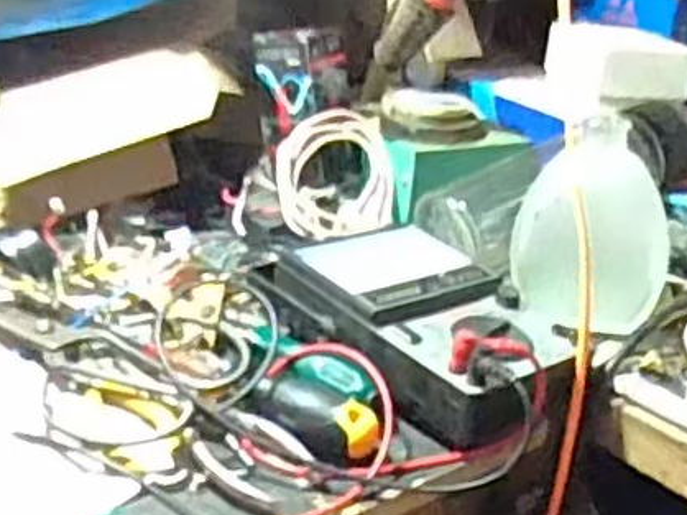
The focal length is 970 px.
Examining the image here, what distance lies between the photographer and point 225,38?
775 mm

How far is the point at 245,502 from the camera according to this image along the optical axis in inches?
18.19

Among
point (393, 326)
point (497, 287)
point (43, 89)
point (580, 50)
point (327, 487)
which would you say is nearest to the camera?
point (327, 487)

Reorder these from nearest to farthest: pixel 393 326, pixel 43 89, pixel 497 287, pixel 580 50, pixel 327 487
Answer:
pixel 327 487
pixel 393 326
pixel 497 287
pixel 43 89
pixel 580 50

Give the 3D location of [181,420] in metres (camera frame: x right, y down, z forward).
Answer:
(-0.080, 0.080, 0.489)

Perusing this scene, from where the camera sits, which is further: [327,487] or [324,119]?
[324,119]

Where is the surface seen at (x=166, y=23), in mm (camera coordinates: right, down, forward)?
(-138, -182, 759)

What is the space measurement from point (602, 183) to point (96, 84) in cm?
35.5

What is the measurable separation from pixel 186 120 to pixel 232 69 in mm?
84

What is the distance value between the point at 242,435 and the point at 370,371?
0.073 metres

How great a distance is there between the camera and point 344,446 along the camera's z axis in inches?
19.18

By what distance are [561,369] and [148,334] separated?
23.2 centimetres

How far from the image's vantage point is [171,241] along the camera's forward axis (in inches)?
27.39

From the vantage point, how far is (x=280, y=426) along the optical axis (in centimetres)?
50.0

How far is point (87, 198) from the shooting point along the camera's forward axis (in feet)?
2.266

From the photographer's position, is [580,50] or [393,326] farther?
[580,50]

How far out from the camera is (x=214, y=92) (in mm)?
719

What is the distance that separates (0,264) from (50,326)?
0.082 metres

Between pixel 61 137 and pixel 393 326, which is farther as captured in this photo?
pixel 61 137

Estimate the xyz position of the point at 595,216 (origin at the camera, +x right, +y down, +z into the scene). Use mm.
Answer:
(155, -25, 588)

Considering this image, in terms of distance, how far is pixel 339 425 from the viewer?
1.592 ft

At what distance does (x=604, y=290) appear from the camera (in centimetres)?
59.3

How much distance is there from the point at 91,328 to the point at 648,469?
0.318 metres
